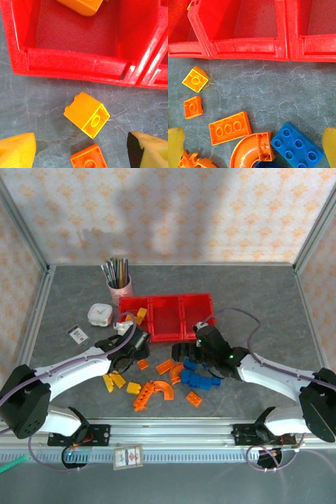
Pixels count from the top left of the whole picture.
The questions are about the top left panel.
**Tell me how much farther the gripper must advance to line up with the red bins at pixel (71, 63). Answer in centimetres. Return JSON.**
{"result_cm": 6.1}

